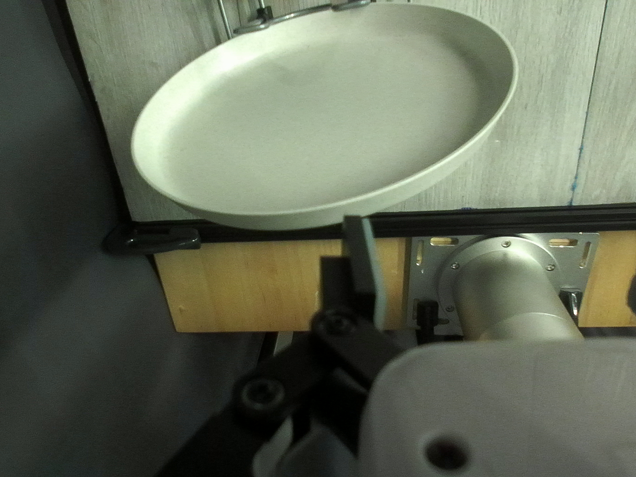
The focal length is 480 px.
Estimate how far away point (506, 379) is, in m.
0.075
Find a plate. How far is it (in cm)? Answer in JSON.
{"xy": [331, 115], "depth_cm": 33.8}
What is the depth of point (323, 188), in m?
0.278
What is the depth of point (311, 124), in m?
0.334
